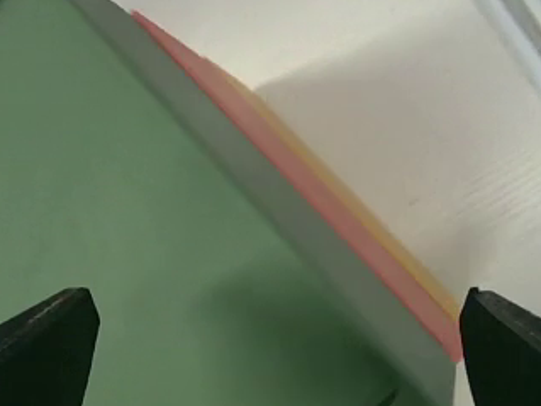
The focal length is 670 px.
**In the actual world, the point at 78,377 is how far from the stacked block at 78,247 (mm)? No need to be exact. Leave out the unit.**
56

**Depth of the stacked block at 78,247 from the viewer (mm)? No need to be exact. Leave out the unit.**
187

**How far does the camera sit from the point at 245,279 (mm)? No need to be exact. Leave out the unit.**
170

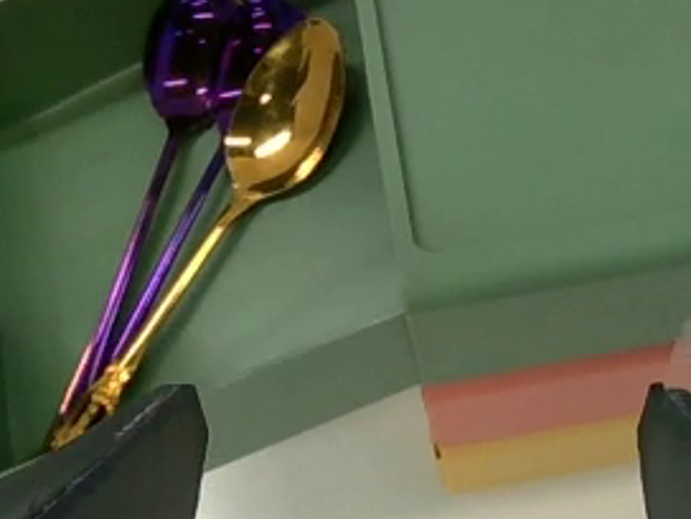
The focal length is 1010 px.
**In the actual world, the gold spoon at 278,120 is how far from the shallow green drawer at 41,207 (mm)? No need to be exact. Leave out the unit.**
106

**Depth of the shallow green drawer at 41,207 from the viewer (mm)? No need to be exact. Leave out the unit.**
400

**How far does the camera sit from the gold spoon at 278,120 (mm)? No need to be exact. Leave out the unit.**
361

